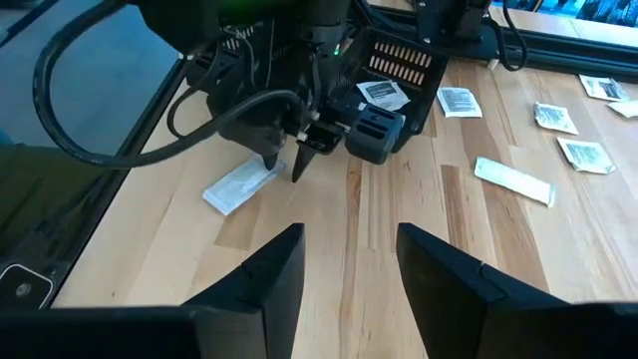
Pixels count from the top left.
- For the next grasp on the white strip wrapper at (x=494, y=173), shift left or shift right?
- right
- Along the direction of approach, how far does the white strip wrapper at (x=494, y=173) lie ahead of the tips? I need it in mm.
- 245 millimetres
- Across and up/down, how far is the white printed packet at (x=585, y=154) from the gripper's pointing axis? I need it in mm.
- 308 millimetres right / 53 millimetres down
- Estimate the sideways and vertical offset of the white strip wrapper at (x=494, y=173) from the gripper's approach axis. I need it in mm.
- 179 millimetres right / 64 millimetres down
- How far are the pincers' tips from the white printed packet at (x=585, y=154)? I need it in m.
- 0.422 metres
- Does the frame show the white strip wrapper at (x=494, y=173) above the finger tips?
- yes
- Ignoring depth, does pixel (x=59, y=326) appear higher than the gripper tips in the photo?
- no
